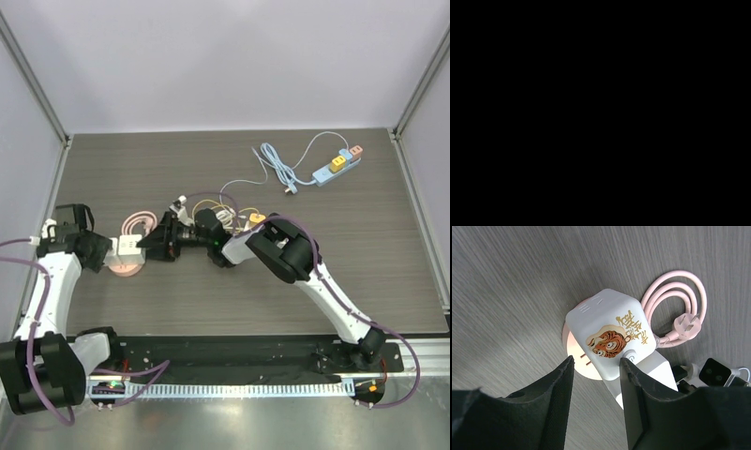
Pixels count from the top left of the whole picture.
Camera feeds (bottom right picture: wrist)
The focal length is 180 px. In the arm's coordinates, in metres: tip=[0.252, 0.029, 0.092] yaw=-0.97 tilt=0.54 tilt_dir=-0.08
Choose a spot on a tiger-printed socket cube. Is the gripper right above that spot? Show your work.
Tiger-printed socket cube: at (608, 325)
Spot straight below the gripper: (597, 361)
Offset right in the picture ≈ 0.008 m
Offset up in the picture ≈ 0.031 m
Picture right, in the arm's axes = (cos(yaw), sin(yaw)) = (cos(-0.97), sin(-0.97)) = (0.565, -0.825)
Picture up, in the arm's axes = (-sin(yaw), cos(yaw)) = (0.825, 0.565)
Move = offset right × picture right + offset up × picture up = 0.008 × (0.565, -0.825) + 0.031 × (0.825, 0.565) = (0.030, 0.011) m
Goal = tip + move = (0.252, 0.029) + (0.030, 0.011) = (0.282, 0.040) m
Length of the move = √(0.030² + 0.011²) = 0.032 m
Lined up (within 0.02 m)? 0.032 ≥ 0.02, so no
